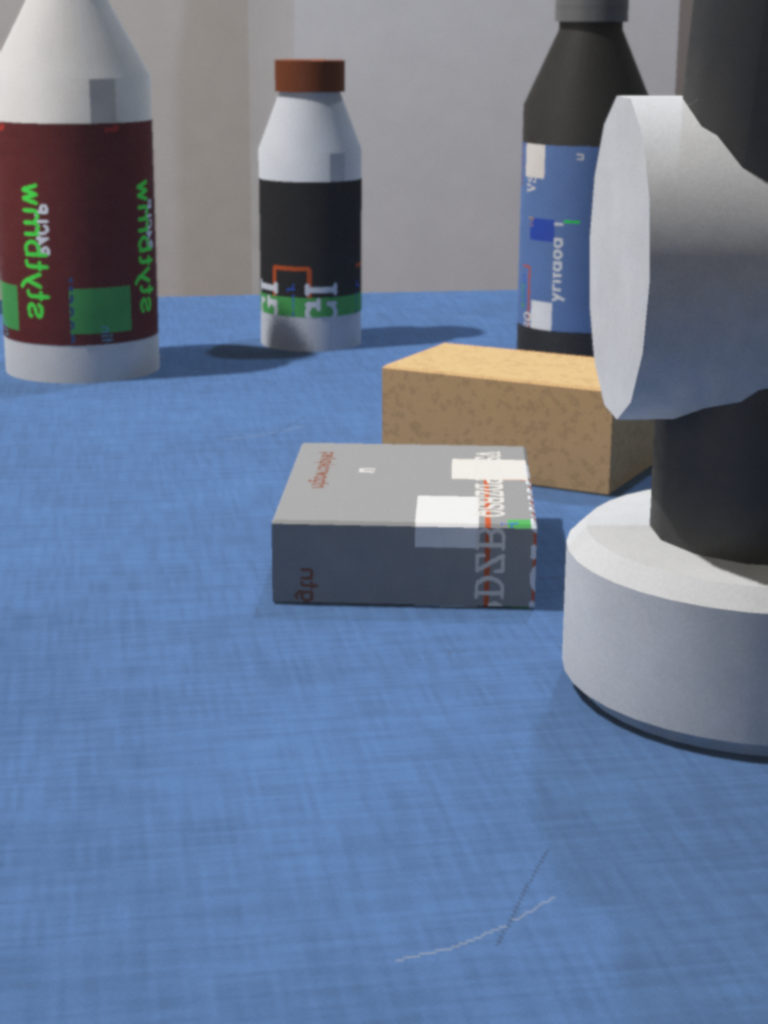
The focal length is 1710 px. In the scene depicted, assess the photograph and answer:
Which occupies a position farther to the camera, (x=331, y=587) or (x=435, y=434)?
(x=435, y=434)

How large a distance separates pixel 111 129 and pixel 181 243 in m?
2.671

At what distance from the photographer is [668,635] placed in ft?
1.100

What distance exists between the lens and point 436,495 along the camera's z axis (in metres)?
0.440

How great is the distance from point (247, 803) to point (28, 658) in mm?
92

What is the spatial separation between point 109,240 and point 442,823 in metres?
0.408

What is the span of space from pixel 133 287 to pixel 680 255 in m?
0.395

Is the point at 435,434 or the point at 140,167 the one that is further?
the point at 140,167

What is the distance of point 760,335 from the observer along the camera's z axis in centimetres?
32.1

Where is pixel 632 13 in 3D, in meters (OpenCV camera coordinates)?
(0.312, -0.626, 2.151)

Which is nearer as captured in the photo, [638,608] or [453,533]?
[638,608]

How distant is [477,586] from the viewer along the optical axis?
1.375 ft

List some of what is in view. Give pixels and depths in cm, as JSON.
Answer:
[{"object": "box", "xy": [406, 527], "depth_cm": 41.6}]

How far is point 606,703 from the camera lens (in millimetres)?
351

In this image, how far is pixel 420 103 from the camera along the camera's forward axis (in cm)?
213.8

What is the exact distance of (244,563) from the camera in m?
0.454

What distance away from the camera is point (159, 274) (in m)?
3.286

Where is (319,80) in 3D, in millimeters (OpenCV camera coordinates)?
(-27, -181, 719)
